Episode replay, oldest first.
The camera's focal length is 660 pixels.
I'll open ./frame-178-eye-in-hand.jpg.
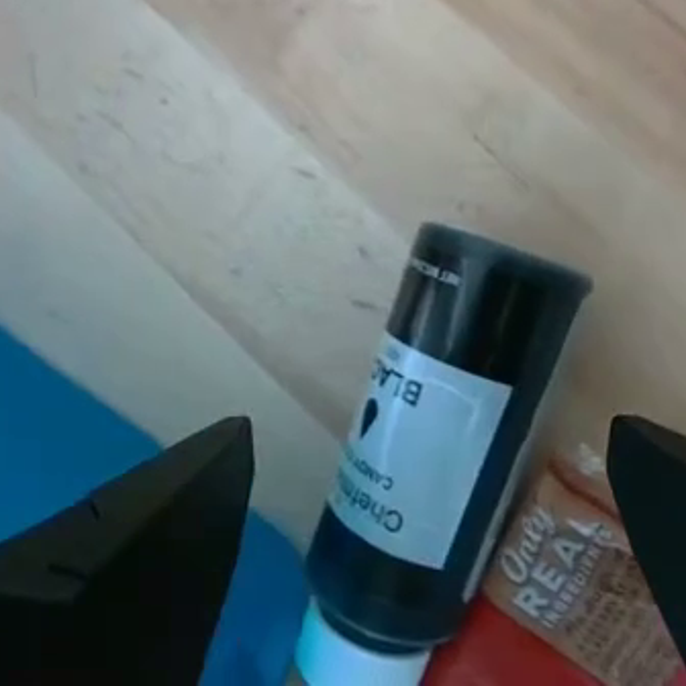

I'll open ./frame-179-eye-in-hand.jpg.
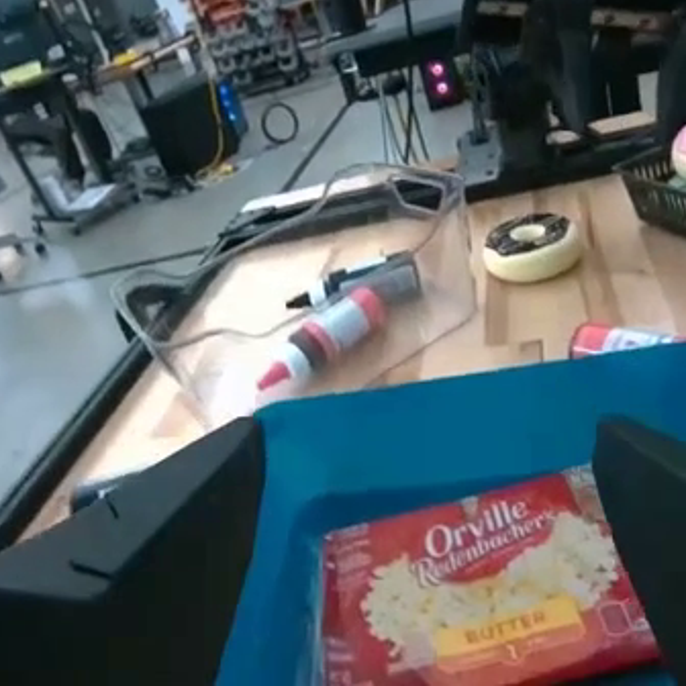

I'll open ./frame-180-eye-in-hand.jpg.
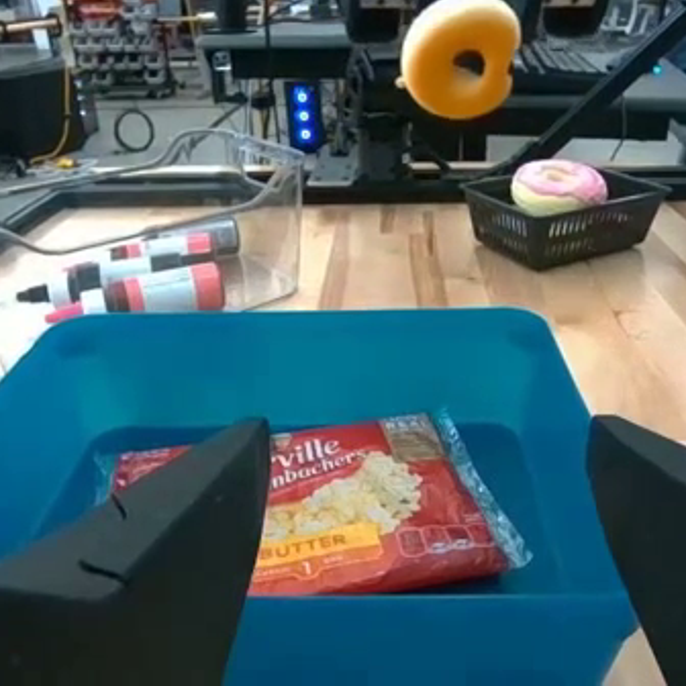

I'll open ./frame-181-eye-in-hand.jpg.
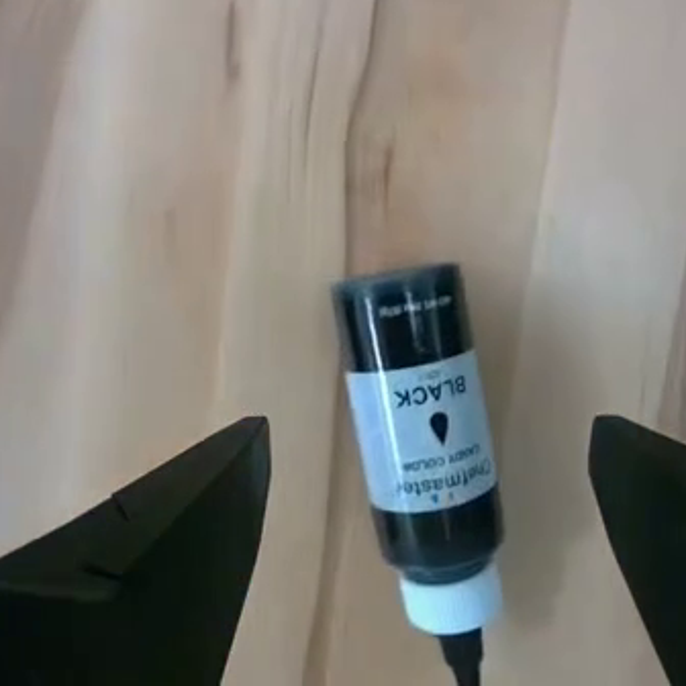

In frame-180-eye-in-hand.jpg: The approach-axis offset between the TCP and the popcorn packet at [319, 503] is 5.8 inches.
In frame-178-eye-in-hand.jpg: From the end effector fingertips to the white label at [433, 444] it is 0.4 inches.
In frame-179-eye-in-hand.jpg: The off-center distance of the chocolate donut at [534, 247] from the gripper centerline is 4.6 inches to the right.
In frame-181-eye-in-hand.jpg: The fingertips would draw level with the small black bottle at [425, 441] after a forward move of 1.9 inches.
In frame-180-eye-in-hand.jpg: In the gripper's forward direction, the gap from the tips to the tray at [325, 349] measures 9.0 inches.
